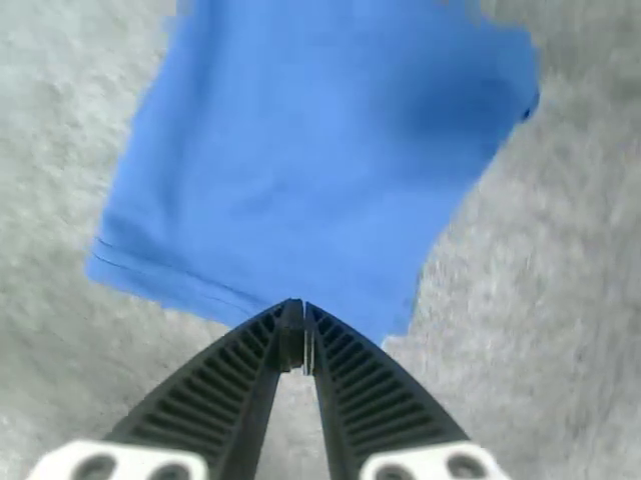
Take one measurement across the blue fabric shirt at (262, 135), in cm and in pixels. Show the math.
Actual size ≈ 15.1 cm
Edges: (143, 98), (461, 199)
Apparent size = √((461 - 143)² + (199 - 98)²) = 334 px
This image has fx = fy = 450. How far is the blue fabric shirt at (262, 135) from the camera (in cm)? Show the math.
Distance from the camera = focal length × actual size / apparent size = 450 × 15.1 / 334 = 20.3 cm
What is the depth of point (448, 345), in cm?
23.2
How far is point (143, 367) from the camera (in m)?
0.248
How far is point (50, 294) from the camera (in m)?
0.238
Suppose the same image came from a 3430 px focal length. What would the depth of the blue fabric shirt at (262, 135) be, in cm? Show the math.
Distance from the camera = focal length × actual size / apparent size = 3430 × 15.1 / 334 = 155.1 cm
